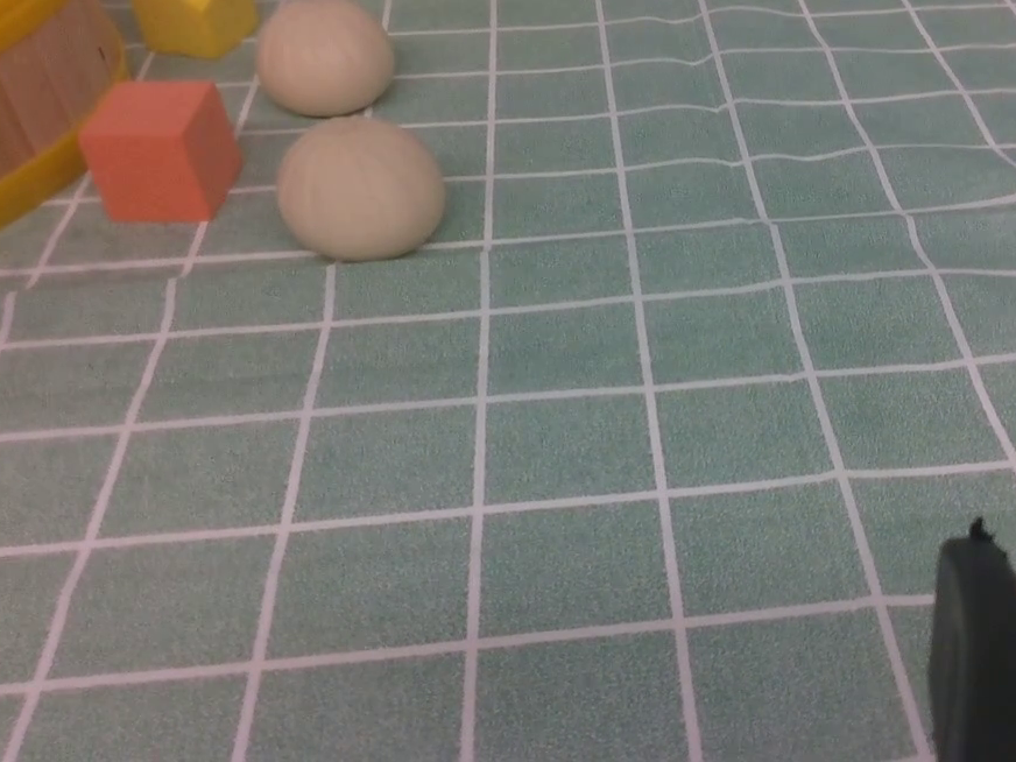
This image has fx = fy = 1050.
width of the smooth off-white bun seen at (360, 189) in scene	52 mm
the smooth off-white bun seen at (360, 189) distance from viewpoint	333 mm
